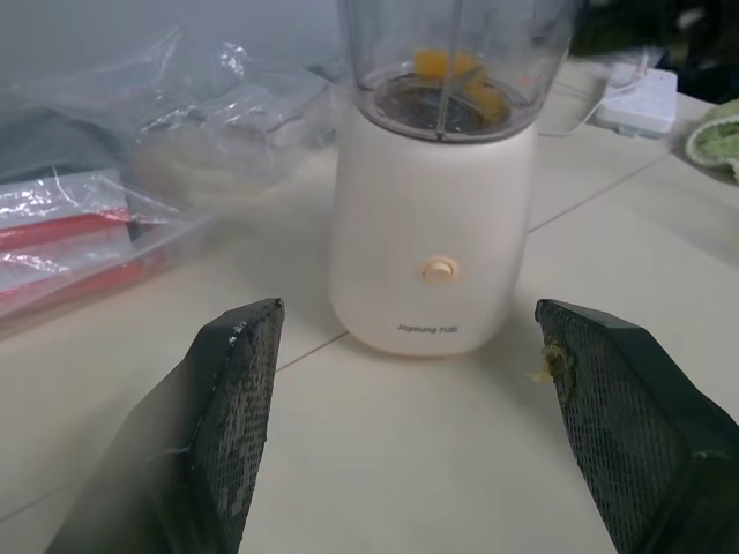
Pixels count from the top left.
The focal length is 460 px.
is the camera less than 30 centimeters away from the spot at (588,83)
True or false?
False
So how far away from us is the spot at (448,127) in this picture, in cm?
23.3 centimeters or so.
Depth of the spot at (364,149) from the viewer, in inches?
9.6 inches, roughly.
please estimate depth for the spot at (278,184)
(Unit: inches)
Roughly 18.2 inches.
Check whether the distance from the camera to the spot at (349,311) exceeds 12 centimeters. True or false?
True
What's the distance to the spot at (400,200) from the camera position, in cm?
Close to 24.5 centimeters.
